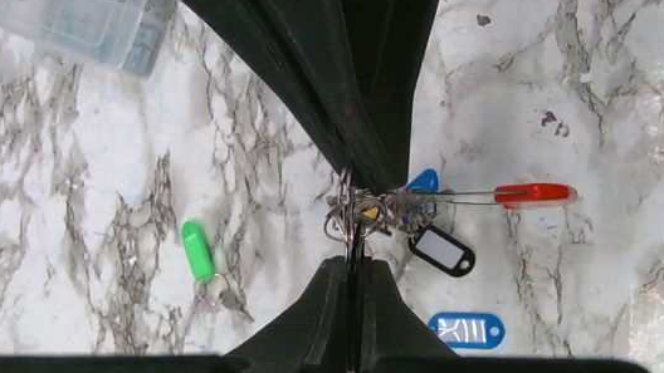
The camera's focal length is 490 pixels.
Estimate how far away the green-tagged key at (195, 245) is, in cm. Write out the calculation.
Physical span ~ 4.9 cm
Edges: (188, 221), (207, 282)
Span in pixels = sqrt((207 - 188)**2 + (282 - 221)**2) = 64 px
Depth = focal length * physical span / span in pixels = 490 * 4.9 / 64 = 37.5 cm
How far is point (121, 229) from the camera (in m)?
0.396
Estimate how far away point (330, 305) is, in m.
0.105
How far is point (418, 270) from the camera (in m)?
0.327
